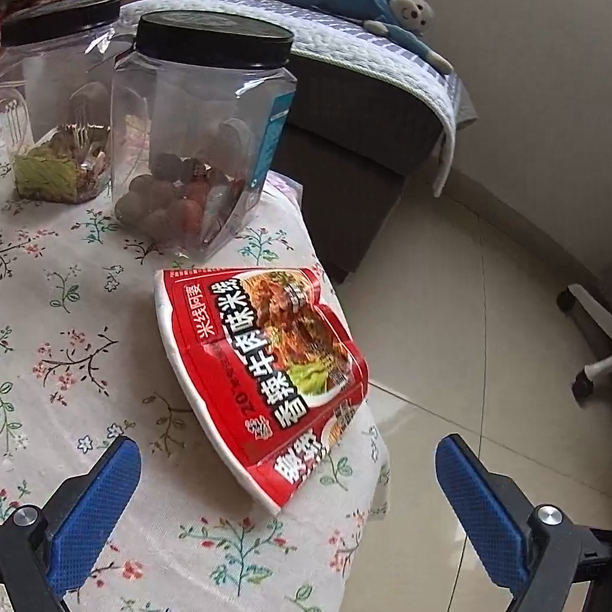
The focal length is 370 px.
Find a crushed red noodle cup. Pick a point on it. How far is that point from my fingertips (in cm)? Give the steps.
Where the fingertips would meet: at (293, 440), depth ~ 12.9 cm
Crushed red noodle cup: at (272, 373), depth ~ 16.9 cm
Forward = object depth - fingertip depth = 16.9 - 12.9 = 4.0 cm
Right of the fingertips ~ -1.0 cm
Down from the fingertips ~ -2.1 cm
Distance = sqrt(forward**2 + right**2 + down**2) = sqrt(4.0**2 + (-1.0)**2 + (-2.1)**2) = 4.6 cm
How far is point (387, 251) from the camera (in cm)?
73.8
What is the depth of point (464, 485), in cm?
8.8
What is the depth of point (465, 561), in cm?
43.6
